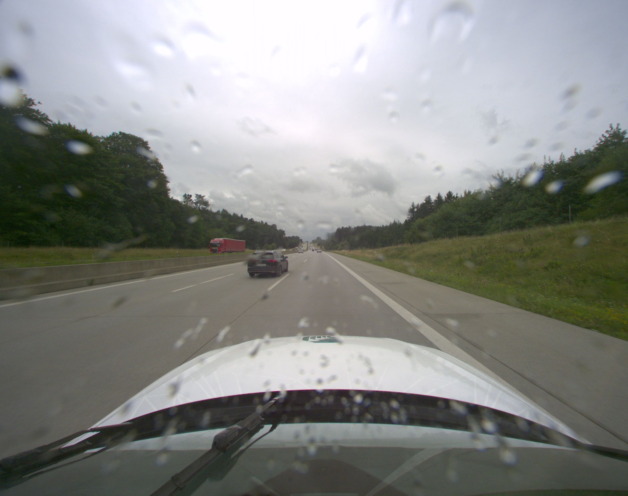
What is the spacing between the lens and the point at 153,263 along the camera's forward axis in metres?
14.6

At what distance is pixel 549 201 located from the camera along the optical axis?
27.2 m

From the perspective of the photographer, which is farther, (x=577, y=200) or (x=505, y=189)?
(x=505, y=189)

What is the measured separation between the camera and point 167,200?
6118 cm

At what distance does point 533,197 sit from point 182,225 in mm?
77329

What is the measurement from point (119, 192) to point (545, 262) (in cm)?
6798

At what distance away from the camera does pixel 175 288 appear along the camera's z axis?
9.46 m

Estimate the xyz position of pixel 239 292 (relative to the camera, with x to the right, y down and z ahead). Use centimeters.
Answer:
(-276, 158, 819)

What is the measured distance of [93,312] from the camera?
5775mm

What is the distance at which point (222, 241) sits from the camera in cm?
5341

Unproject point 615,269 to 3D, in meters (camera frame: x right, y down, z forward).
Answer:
(9.68, 0.73, 7.65)

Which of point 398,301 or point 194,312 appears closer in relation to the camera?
point 194,312

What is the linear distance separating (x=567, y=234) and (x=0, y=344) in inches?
836

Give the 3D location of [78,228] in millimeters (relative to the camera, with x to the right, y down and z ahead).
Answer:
(-41342, -3083, 40418)

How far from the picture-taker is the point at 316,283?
10159 millimetres

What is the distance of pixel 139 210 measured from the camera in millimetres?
53222

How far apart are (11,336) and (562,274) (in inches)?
628

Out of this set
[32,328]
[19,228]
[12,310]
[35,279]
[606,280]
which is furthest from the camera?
[19,228]

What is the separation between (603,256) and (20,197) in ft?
216

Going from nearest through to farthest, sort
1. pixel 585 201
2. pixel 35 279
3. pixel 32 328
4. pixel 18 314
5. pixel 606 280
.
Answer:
pixel 32 328, pixel 18 314, pixel 606 280, pixel 35 279, pixel 585 201

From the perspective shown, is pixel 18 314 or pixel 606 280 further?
pixel 606 280

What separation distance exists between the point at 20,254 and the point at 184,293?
112 ft

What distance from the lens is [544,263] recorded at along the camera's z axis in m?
11.0
